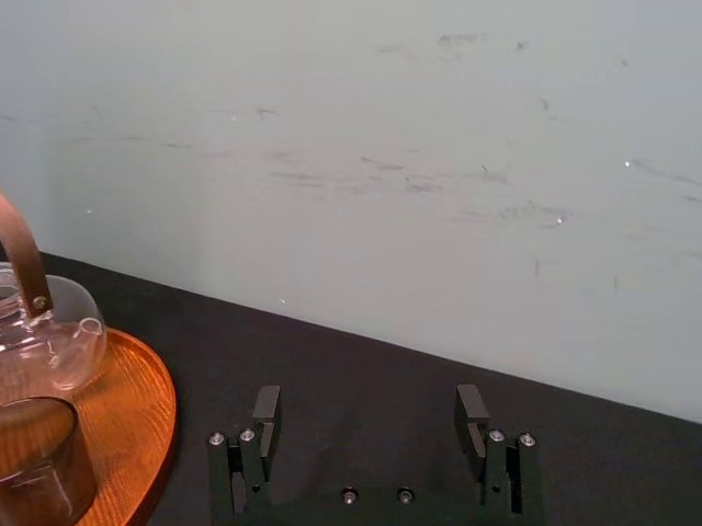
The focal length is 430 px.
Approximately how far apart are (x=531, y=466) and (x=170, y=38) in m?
0.469

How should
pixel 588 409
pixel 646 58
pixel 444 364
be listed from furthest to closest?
pixel 444 364 > pixel 588 409 > pixel 646 58

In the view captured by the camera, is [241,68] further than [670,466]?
Yes

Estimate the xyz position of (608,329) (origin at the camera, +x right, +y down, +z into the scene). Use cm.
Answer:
(22.3, 5.2, 37.6)

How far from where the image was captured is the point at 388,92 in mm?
363

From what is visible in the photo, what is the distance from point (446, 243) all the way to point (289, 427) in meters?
0.213

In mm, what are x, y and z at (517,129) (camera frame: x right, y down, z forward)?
(129, -110, 338)

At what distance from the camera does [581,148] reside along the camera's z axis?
1.070 feet

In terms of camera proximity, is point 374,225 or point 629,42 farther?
point 374,225

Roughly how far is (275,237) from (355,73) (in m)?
0.189

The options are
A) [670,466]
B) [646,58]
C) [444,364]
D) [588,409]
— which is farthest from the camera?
[444,364]

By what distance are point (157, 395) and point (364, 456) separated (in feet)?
0.615

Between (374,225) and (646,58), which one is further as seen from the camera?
(374,225)

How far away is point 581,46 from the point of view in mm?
301

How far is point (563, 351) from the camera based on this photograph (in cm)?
40.0

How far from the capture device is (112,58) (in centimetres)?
45.6

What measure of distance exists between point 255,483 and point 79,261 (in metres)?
0.607

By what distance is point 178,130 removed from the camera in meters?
0.462

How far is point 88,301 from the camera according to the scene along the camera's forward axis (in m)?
0.371

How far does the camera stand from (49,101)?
1.693 ft

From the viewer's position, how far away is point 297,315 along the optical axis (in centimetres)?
50.4

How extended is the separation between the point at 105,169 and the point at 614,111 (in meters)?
0.540

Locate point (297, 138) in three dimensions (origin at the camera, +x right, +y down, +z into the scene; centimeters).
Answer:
(-5.3, -12.6, 41.3)
